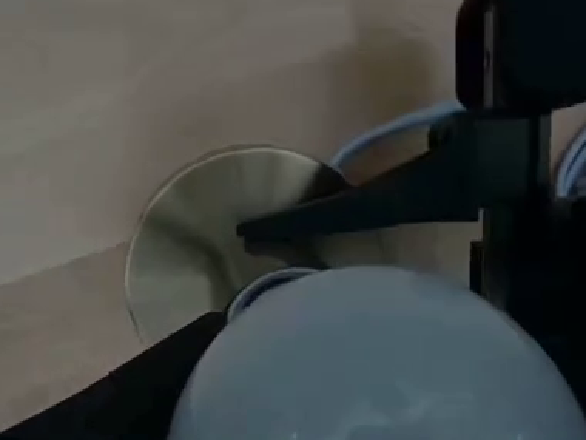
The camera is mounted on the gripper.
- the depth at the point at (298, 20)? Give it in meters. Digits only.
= 0.199
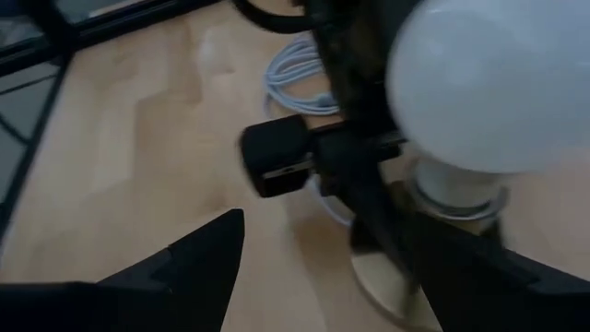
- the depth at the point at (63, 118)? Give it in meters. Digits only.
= 0.399
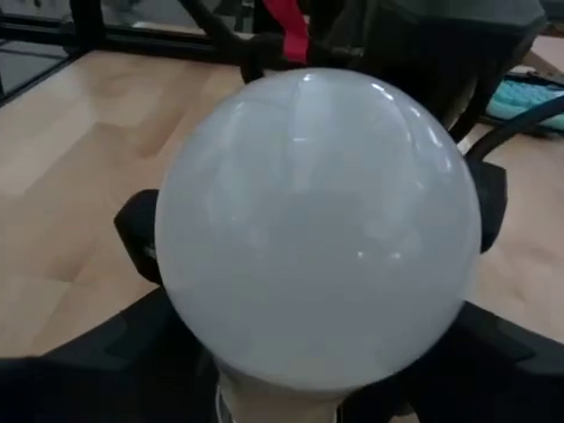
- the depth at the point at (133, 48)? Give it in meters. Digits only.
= 0.603
